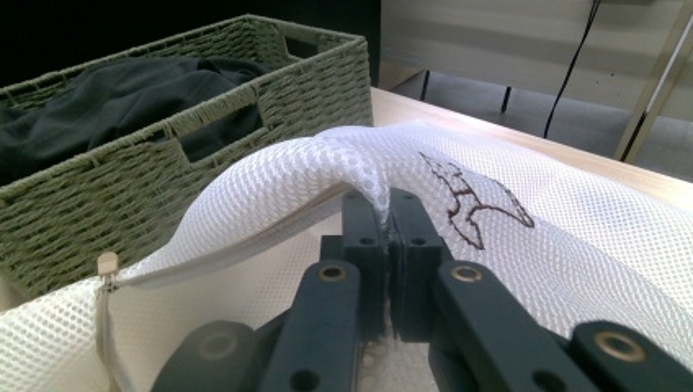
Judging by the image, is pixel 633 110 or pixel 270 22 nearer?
pixel 270 22

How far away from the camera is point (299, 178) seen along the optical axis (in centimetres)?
12.3

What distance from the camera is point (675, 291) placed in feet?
0.781

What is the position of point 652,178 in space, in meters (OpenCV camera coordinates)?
(0.295, -0.017, 0.337)

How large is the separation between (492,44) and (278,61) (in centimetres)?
105.2

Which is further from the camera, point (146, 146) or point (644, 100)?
point (644, 100)

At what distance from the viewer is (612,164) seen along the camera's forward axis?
0.358 metres

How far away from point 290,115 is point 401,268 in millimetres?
303

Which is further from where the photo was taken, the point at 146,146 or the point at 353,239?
the point at 146,146

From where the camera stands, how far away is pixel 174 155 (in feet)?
0.969

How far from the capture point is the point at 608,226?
0.286m

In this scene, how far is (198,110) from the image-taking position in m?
0.294

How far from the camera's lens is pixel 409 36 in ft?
4.890

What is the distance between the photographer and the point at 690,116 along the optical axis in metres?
1.077

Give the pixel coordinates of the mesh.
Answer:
[360, 167]

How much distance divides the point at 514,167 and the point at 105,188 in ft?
1.166

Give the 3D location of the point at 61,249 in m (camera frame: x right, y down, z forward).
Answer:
(-0.213, 0.039, 0.265)

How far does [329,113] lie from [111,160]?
8.41 inches
